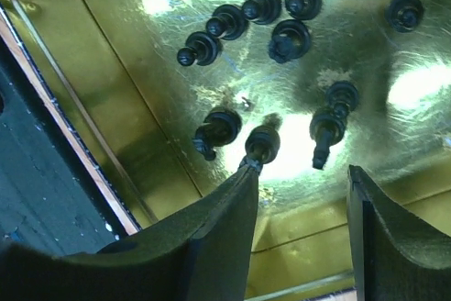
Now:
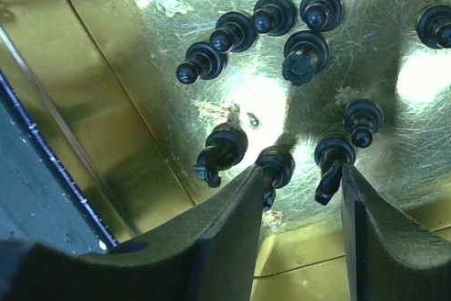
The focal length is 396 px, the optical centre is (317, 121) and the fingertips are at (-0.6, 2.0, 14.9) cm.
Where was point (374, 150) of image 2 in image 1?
[353, 127]
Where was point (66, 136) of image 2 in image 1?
[86, 119]
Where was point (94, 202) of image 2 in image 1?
[111, 178]
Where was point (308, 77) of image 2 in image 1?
[291, 56]
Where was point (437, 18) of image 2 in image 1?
[401, 4]
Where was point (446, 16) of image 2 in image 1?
[409, 2]
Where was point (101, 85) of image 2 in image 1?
[111, 74]
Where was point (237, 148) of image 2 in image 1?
[231, 127]
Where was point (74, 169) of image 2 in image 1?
[93, 149]
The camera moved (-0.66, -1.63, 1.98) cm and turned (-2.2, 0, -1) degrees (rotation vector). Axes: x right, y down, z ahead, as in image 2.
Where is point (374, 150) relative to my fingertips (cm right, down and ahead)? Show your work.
Match in image 1: (353, 127)
Lens distortion: small
Corrected for the turn = (353, 127) rotated by (2.2, 0, 1) degrees = (353, 112)
Disparity in y = 112 - 150 = -38 px
Pixels from centre = 112 - 121 = -9 px
Depth = (focal length × move down - pixels from centre × move ahead) / disparity = (396 × (-1.63) - (-9) × 1.98) / (-38) = (-645.48 - (-17.82)) / (-38) = -627.66 / (-38) = 16.5 cm
Right of the camera = (x - centre x) × depth / focal length = (374 - 317) × 16.5 / 396 = 2.4 cm
Down from the camera = (y - centre y) × depth / focal length = (150 - 121) × 16.5 / 396 = 1.2 cm
Offset = (right, down, depth) - fingertips = (2.4, 1.2, 16.5) - (-0.6, 2.0, 14.9) = (3.0, -0.8, 1.6) cm
Between the fingers? no
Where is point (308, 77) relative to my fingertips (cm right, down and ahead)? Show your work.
Match in image 1: (291, 56)
Lens distortion: small
Corrected for the turn = (291, 56) rotated by (2.2, 0, 1) degrees = (292, 40)
Disparity in y = 40 - 77 = -37 px
Pixels from centre = 40 - 121 = -81 px
Depth = (focal length × move down - pixels from centre × move ahead) / disparity = (396 × (-1.63) - (-81) × 1.98) / (-37) = (-645.48 - (-160.38)) / (-37) = -485.1 / (-37) = 13.1 cm
Right of the camera = (x - centre x) × depth / focal length = (308 - 317) × 13.1 / 396 = -0.3 cm
Down from the camera = (y - centre y) × depth / focal length = (77 - 121) × 13.1 / 396 = -1.5 cm
Offset = (right, down, depth) - fingertips = (-0.3, -1.5, 13.1) - (-0.6, 2.0, 14.9) = (0.3, -3.5, -1.8) cm
Between the fingers? no
